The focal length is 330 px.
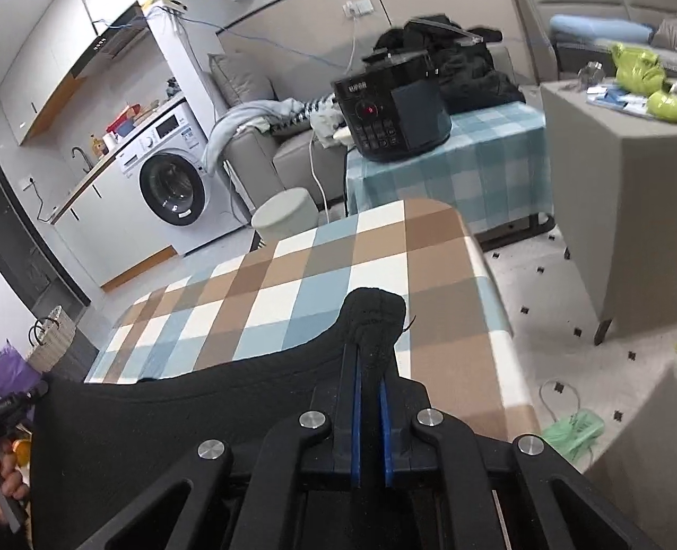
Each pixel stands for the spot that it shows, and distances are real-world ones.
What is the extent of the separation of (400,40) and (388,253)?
209.5 centimetres

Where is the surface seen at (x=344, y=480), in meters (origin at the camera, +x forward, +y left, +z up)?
(0.064, -0.001, -0.047)

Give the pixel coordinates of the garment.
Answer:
(166, 435)

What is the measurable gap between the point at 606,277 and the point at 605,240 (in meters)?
0.069

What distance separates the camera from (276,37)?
1894 millimetres

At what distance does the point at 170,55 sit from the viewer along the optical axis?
54.44 inches

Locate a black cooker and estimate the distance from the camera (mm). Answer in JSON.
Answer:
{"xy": [394, 114], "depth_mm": 718}

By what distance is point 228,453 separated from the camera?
0.067 metres

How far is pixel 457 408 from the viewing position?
20.3 centimetres

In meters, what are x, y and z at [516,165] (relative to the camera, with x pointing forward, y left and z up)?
(0.750, -0.480, 0.301)

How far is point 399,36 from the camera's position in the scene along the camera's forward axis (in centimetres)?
173.7

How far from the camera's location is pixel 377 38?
196.5 cm

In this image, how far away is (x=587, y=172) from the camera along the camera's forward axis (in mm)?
430

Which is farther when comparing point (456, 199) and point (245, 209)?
point (245, 209)

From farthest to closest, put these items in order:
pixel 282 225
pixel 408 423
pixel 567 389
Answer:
1. pixel 282 225
2. pixel 567 389
3. pixel 408 423

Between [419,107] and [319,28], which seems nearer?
[419,107]

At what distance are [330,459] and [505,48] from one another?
5.626 feet

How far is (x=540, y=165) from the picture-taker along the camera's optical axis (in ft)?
2.417

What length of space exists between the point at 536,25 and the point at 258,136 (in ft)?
7.895
